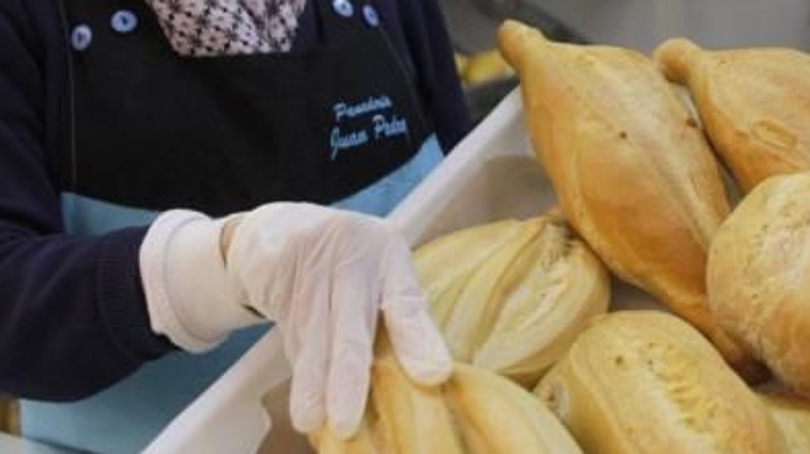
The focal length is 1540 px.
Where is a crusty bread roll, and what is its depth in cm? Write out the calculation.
Location: (626, 165)
Endpoints: (514, 21), (757, 374)
Span in the image = sqrt((757 - 514)^2 + (374 - 21)^2) = 429 px
Actual span ≈ 25.7 cm
Depth = focal length * actual span / span in the image = 1540 * 25.7 / 429 = 92.3 cm
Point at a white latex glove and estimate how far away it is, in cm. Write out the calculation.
Location: (297, 296)
Endpoints: (144, 243), (453, 362)
Span in the image = sqrt((453 - 144)^2 + (362 - 243)^2) = 331 px
Actual span ≈ 17.6 cm
Depth = focal length * actual span / span in the image = 1540 * 17.6 / 331 = 81.9 cm
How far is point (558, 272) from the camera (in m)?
0.894
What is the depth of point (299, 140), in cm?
134.6
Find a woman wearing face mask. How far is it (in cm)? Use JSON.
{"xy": [169, 54], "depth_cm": 128.6}
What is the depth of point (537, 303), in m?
0.870
